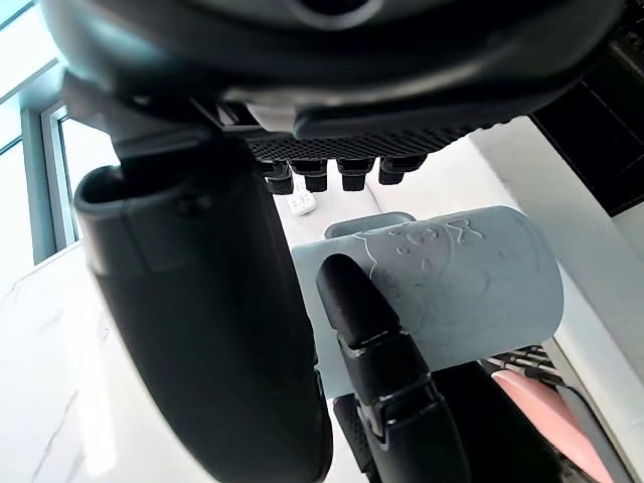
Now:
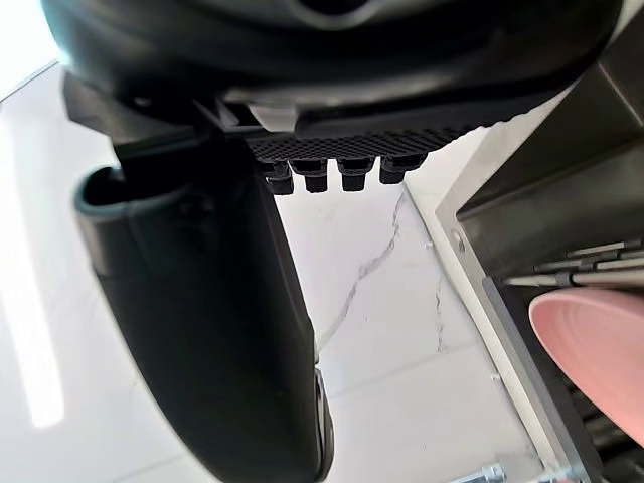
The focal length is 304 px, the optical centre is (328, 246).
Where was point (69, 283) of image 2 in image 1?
hidden
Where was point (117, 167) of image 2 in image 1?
on the gripper
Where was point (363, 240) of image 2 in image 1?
hidden
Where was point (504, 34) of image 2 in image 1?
on the gripper
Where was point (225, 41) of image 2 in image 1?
on the gripper
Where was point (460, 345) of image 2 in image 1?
hidden
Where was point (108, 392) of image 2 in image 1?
hidden
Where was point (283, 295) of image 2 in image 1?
on the gripper
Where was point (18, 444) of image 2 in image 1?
out of view
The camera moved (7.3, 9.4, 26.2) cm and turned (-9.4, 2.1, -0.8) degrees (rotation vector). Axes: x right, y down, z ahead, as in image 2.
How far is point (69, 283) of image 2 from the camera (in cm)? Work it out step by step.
Match in image 1: hidden, so can't triangulate
Depth ≈ 59.2 cm
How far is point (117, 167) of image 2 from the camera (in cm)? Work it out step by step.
Match in image 1: it moves with the camera, so can't triangulate
Depth ≈ 5.1 cm
